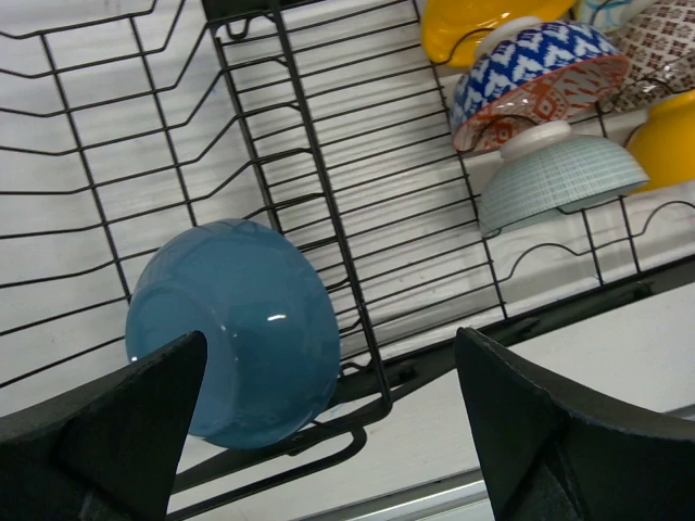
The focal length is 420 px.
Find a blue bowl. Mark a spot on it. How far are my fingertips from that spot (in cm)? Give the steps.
Where the fingertips would meet: pixel (331, 334), depth ≈ 14.8 cm
Blue bowl: pixel (234, 331), depth ≈ 17.1 cm
Forward = object depth − fingertip depth = 17.1 − 14.8 = 2.3 cm
Right of the fingertips ≈ -4.1 cm
Down from the fingertips ≈ 0.3 cm
Distance = √(forward² + right² + down²) = √(2.3² + (-4.1)² + 0.3²) = 4.7 cm
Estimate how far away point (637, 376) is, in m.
0.386
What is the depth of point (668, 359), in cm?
39.0
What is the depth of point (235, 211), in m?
0.327
